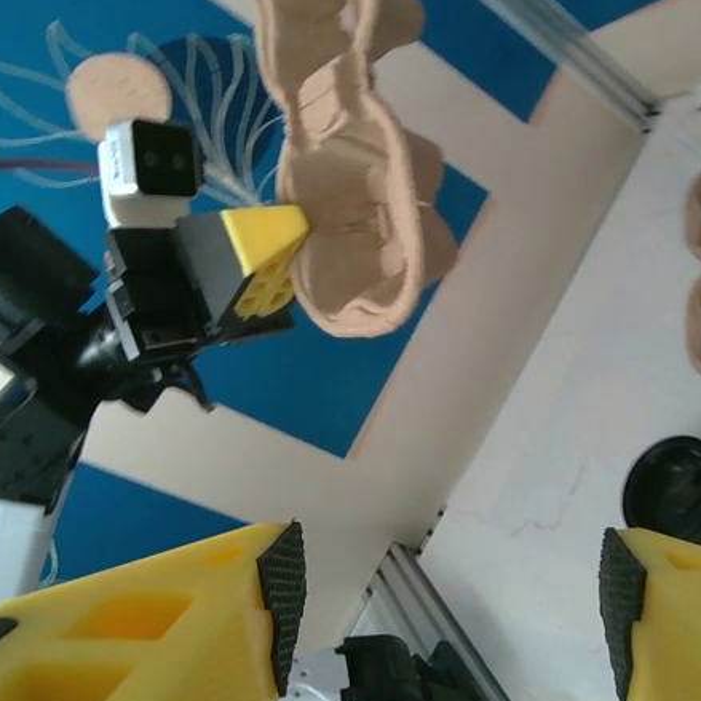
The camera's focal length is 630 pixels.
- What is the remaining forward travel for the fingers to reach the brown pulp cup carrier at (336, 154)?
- 23.5 cm
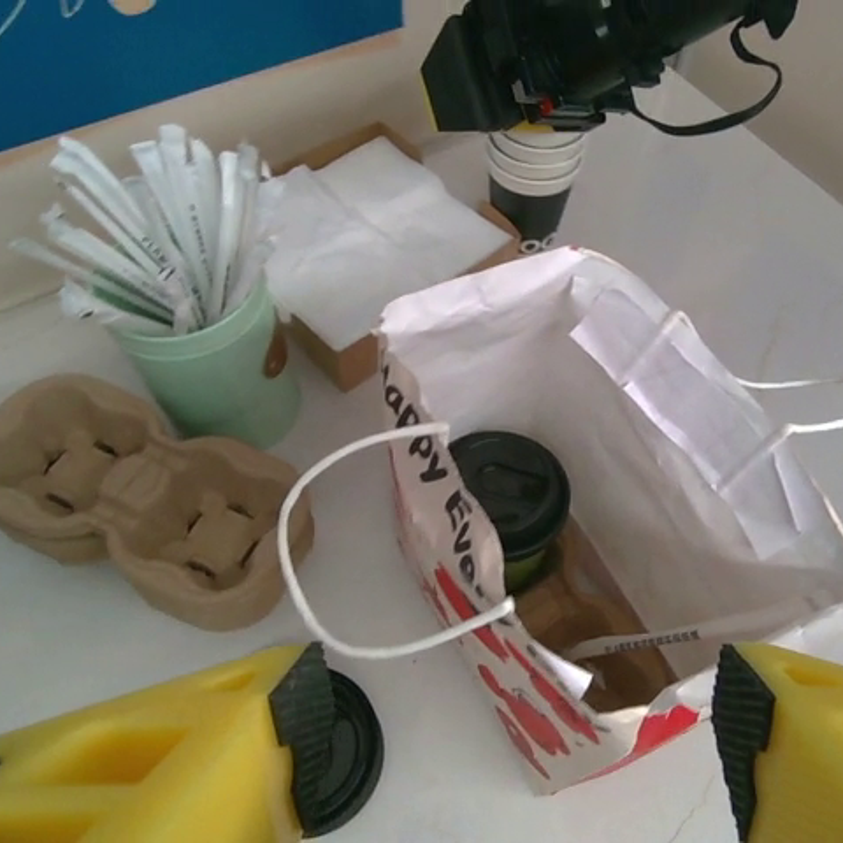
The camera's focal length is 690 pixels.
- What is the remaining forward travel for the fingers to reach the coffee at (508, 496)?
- 28.5 cm
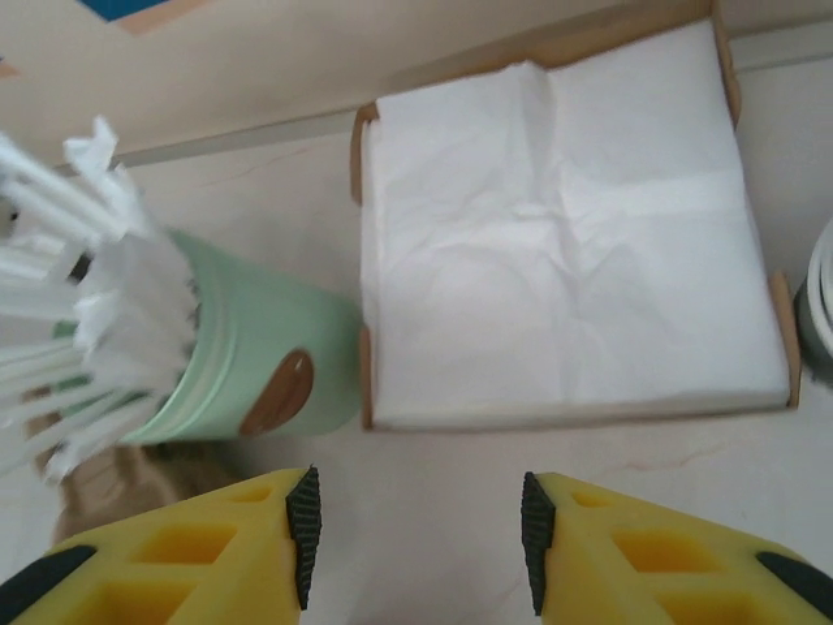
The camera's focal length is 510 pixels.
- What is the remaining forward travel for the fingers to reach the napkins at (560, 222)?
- 20.2 cm
